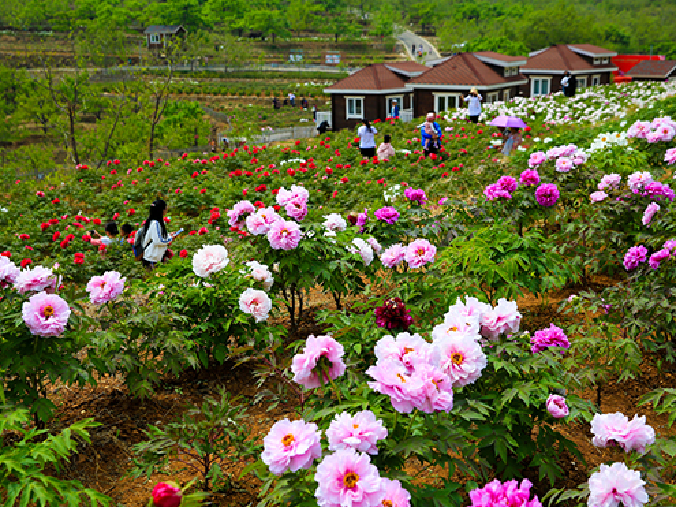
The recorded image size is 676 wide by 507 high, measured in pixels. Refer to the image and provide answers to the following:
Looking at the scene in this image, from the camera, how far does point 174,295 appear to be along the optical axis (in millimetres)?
4017

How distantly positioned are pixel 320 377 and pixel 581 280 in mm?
4188

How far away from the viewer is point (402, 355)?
2.16m

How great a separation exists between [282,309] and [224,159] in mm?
8158

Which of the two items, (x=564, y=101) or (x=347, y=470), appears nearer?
(x=347, y=470)

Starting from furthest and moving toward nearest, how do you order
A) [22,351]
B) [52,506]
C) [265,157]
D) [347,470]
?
1. [265,157]
2. [22,351]
3. [52,506]
4. [347,470]

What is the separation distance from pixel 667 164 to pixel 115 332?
5742mm

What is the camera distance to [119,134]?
3256 centimetres

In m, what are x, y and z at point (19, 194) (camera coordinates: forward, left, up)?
(12.45, 6.68, 1.23)

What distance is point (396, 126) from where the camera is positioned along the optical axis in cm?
1755

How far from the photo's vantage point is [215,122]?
1944 inches

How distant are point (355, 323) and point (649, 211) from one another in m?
3.05

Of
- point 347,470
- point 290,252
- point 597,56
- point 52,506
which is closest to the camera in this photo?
point 347,470

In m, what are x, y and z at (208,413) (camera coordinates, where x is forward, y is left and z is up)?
(3.07, 0.68, -0.84)

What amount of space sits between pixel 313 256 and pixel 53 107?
40.2 meters

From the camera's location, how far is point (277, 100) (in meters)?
55.3

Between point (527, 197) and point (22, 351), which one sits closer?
point (22, 351)

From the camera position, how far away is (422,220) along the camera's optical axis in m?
5.03

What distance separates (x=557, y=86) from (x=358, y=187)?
29.8 m

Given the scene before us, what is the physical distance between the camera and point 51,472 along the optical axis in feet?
11.5

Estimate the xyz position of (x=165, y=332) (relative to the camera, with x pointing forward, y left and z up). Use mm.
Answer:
(3762, 1099, -506)

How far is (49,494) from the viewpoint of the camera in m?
2.34

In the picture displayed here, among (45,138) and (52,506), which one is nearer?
(52,506)
